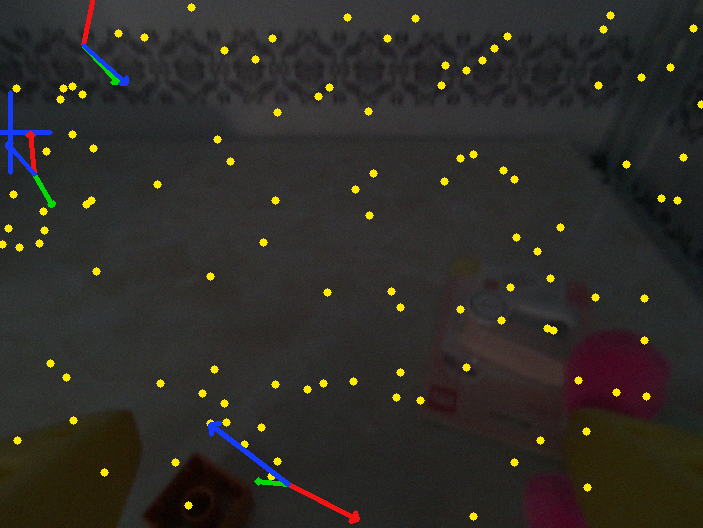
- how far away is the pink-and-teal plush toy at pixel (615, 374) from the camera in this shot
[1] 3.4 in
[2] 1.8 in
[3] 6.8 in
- [3]
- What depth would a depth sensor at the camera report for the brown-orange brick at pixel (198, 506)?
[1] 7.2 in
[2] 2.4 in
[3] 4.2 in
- [1]
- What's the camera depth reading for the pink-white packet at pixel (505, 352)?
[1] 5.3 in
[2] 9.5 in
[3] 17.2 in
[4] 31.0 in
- [2]
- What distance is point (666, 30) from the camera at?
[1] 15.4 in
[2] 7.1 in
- [1]
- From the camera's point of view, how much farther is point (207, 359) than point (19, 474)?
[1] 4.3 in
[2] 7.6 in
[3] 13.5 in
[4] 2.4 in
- [2]
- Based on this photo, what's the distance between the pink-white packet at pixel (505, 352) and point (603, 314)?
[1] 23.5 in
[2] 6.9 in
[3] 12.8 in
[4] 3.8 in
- [4]
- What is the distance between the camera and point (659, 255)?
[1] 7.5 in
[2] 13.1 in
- [2]
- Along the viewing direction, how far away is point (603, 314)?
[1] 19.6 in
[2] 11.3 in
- [2]
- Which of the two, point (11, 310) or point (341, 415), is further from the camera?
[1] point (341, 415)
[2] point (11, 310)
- [2]
